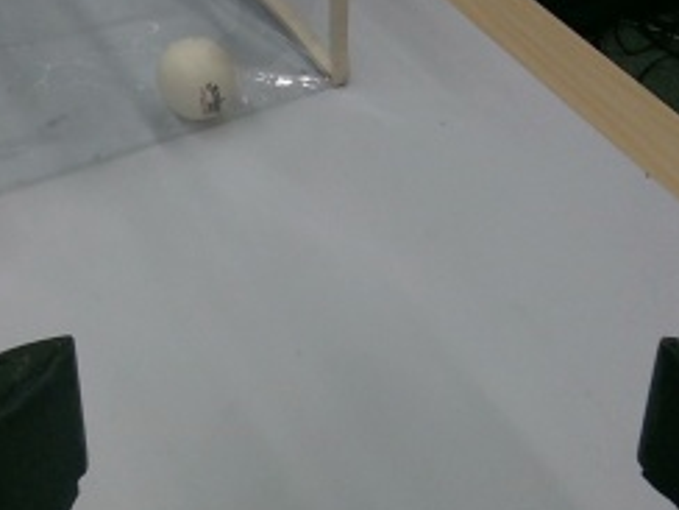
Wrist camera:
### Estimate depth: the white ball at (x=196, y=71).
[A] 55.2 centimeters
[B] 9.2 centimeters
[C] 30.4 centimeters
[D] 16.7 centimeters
C

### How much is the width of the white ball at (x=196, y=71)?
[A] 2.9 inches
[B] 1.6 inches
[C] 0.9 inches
B

